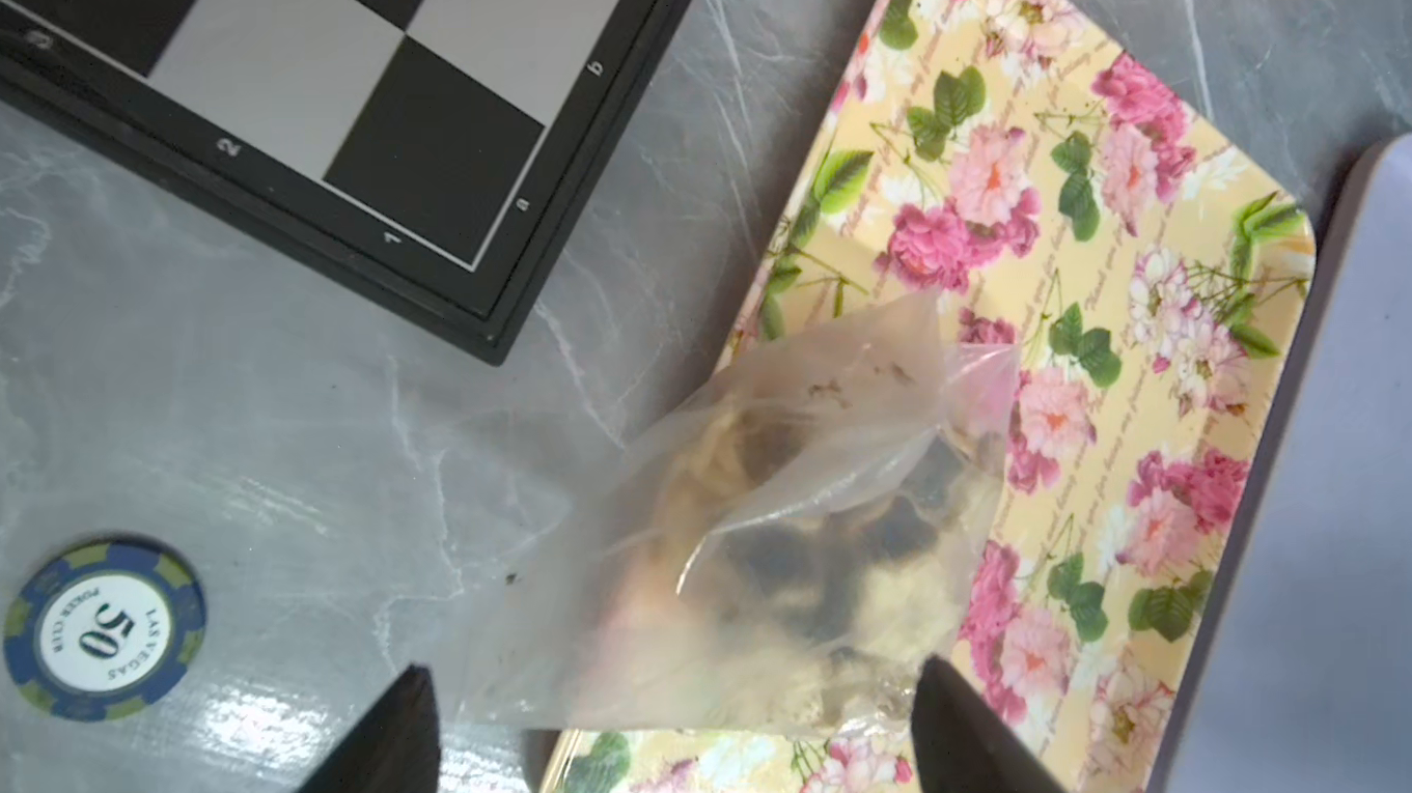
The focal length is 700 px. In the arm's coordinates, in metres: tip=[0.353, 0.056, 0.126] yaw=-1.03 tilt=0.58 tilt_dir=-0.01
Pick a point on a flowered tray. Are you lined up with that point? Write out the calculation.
Flowered tray: at (1011, 173)
Where the gripper would land: (559, 500)
Gap right in the picture ≈ 0.157 m
Gap up in the picture ≈ 0.096 m
Picture right, in the arm's axes = (cos(yaw), sin(yaw)) = (cos(-1.03), sin(-1.03)) = (0.515, -0.857)
Picture up, in the arm's axes = (-sin(yaw), cos(yaw)) = (0.857, 0.515)
Move = gap right × picture right + gap up × picture up = 0.157 × (0.515, -0.857) + 0.096 × (0.857, 0.515) = (0.163, -0.085) m
New position = tip + move = (0.353, 0.056) + (0.163, -0.085) = (0.516, -0.029) m
Distance to move = √(0.163² + (-0.085)²) = 0.184 m
Lined up (within 0.02 m)? 0.184 ≥ 0.02, so no
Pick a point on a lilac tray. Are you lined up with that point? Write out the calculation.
Lilac tray: at (1336, 782)
Where the gripper would land: (559, 500)
Gap right in the picture ≈ 0.338 m
Gap up in the picture ≈ -0.142 m
Picture right, in the arm's axes = (cos(yaw), sin(yaw)) = (cos(-1.03), sin(-1.03)) = (0.515, -0.857)
Picture up, in the arm's axes = (-sin(yaw), cos(yaw)) = (0.857, 0.515)
Move = gap right × picture right + gap up × picture up = 0.338 × (0.515, -0.857) + (-0.142) × (0.857, 0.515) = (0.052, -0.363) m
New position = tip + move = (0.353, 0.056) + (0.052, -0.363) = (0.405, -0.307) m
Distance to move = √(0.052² + (-0.363)²) = 0.367 m
Lined up (within 0.02 m)? 0.367 ≥ 0.02, so no
